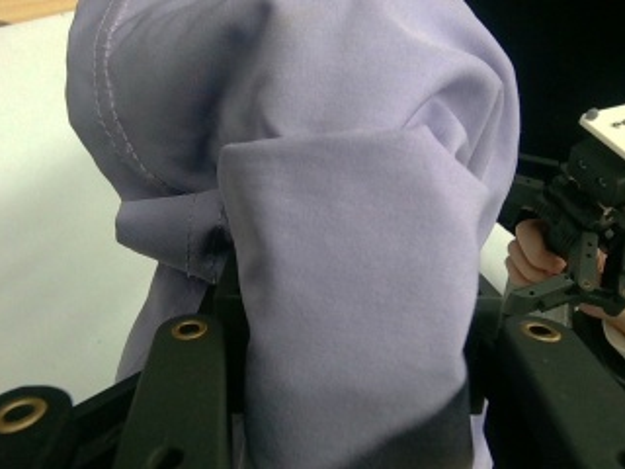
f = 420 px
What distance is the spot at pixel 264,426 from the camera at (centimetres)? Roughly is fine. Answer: About 7 centimetres
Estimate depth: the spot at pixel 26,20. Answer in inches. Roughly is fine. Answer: About 15 inches
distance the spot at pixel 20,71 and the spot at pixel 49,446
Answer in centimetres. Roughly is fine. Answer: About 37 centimetres
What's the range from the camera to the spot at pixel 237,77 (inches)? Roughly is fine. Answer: About 3 inches
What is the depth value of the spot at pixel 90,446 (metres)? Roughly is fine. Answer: About 0.06 metres
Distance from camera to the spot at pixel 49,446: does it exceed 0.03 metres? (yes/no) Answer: Yes
